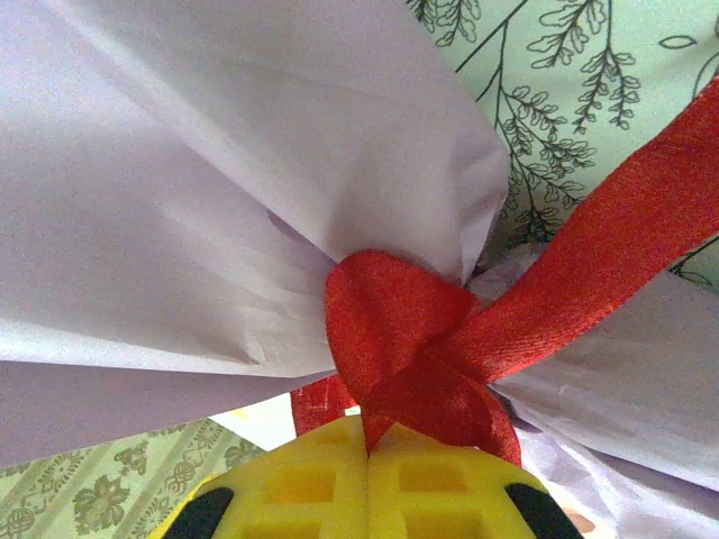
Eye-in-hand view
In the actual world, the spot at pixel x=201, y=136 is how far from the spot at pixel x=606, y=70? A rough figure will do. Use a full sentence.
The distance separating the spot at pixel x=201, y=136 and the spot at pixel x=606, y=70 is roughly 0.07m.
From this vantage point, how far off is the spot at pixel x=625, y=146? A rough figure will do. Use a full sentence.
The spot at pixel x=625, y=146 has a depth from the camera of 0.09m.
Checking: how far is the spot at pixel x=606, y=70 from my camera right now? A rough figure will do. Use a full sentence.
The depth of the spot at pixel x=606, y=70 is 0.08m.
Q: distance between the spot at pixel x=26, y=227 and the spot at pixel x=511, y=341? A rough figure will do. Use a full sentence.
Measured in 3D, the distance from the spot at pixel x=26, y=227 to the spot at pixel x=511, y=341 is 0.08m.
